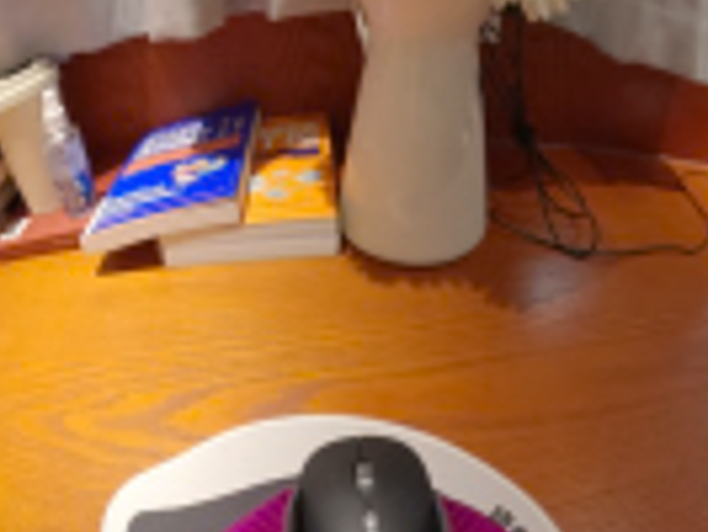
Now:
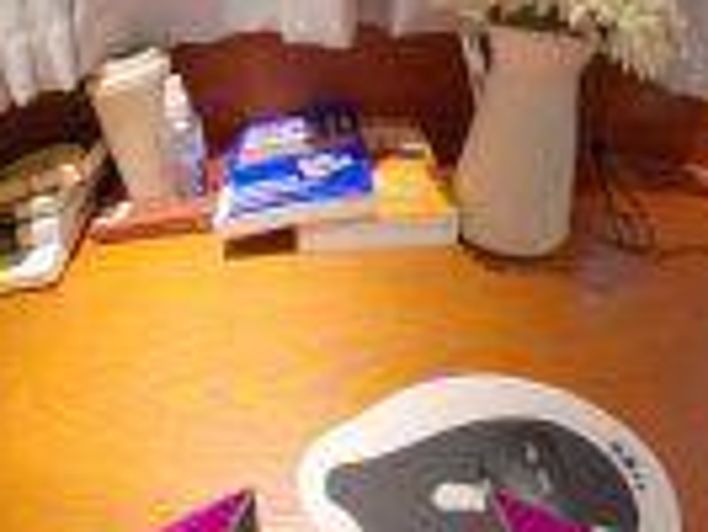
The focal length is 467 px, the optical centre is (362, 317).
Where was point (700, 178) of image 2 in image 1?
[673, 169]
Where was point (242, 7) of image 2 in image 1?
[132, 12]
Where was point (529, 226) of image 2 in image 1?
[427, 226]
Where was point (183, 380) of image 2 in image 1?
[32, 404]
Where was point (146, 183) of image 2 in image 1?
[41, 198]
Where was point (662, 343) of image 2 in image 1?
[597, 370]
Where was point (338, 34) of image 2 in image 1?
[187, 24]
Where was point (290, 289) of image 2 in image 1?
[147, 309]
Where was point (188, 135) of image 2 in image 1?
[67, 147]
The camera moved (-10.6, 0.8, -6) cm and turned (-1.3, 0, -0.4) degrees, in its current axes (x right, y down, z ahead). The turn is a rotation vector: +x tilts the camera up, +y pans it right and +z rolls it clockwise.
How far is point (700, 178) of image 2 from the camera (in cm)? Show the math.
Same point in image 1: (673, 169)
Lens distortion: too large to triangulate
Depth by eye ≈ 58.6 cm
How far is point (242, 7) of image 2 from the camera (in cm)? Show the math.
Same point in image 1: (132, 12)
Lens distortion: too large to triangulate
Depth by eye ≈ 40.9 cm
